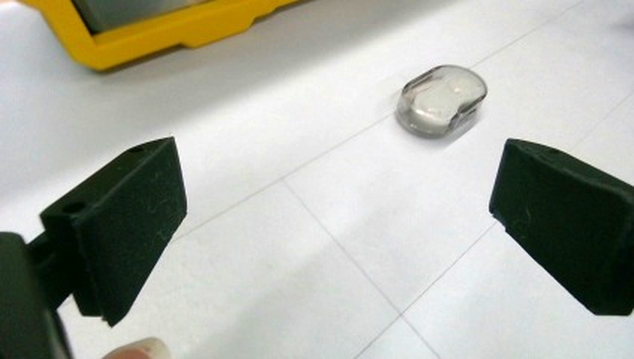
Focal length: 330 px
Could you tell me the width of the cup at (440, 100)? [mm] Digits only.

42

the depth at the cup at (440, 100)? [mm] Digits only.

204

